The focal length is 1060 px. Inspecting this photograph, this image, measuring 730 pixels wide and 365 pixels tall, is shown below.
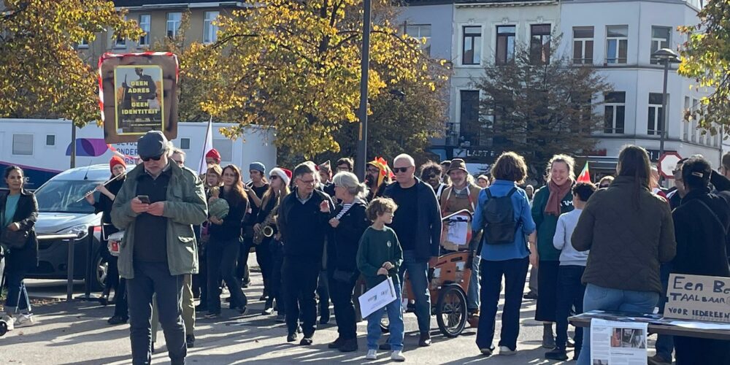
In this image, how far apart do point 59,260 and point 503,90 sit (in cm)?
3235

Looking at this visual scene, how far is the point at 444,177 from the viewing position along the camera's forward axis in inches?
671

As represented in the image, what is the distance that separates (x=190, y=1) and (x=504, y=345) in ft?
148

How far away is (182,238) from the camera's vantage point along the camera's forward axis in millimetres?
8227

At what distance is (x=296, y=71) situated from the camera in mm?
21594

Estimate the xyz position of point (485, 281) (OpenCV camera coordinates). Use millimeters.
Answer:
(1151, 948, 10148)

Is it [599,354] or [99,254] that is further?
[99,254]

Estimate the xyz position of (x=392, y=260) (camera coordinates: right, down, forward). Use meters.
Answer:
(0.26, 0.74, 10.04)

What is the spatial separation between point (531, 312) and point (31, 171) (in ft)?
76.1

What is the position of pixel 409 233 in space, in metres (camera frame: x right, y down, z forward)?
(0.45, 0.51, 10.56)

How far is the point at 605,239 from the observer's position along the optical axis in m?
7.12

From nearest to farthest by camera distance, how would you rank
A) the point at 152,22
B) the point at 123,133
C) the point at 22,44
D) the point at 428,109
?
1. the point at 123,133
2. the point at 22,44
3. the point at 428,109
4. the point at 152,22

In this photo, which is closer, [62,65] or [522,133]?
[62,65]

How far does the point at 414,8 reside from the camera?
51.2 meters

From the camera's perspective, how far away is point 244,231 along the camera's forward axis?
13.5 metres

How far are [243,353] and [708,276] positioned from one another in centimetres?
473

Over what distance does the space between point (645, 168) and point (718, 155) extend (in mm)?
49947

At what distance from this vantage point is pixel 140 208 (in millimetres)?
7984

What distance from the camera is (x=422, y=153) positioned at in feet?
140

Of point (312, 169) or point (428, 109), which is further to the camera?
point (428, 109)

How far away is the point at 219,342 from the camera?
10781mm

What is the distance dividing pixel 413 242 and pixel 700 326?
4415 millimetres

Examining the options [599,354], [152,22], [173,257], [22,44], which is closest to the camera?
[599,354]
